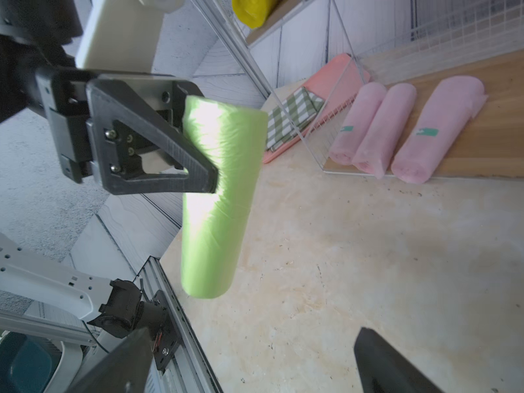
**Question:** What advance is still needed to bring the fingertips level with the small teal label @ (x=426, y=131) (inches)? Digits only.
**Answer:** 8.1

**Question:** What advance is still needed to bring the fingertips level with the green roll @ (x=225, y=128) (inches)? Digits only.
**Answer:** 2.2

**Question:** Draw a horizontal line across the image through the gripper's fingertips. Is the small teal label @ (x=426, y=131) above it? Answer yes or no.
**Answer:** yes

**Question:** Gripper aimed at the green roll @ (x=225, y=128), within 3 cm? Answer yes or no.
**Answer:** no

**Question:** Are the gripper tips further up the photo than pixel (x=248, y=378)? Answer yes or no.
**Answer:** yes

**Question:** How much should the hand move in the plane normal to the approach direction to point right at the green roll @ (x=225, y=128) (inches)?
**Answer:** left: 0.7 / up: 2.8

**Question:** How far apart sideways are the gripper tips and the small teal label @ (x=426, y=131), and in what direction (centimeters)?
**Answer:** right: 19.8

